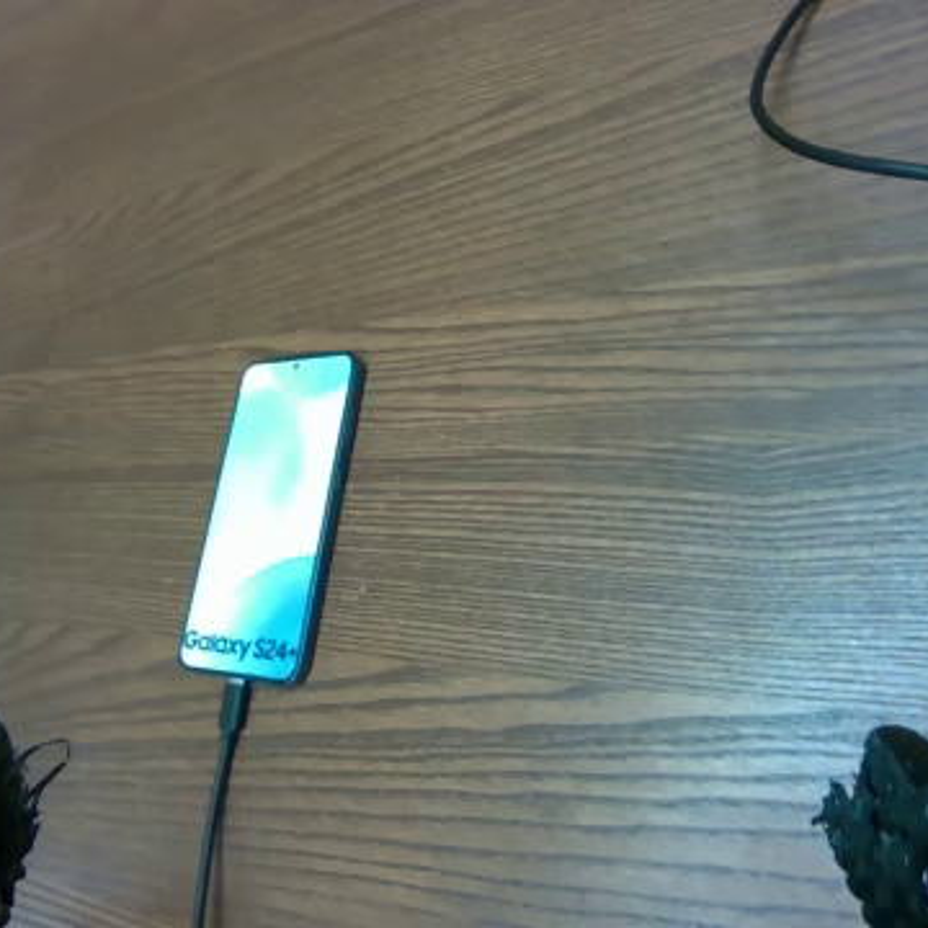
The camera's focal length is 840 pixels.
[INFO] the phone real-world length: 15.6 centimetres
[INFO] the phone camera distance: 40.1 centimetres
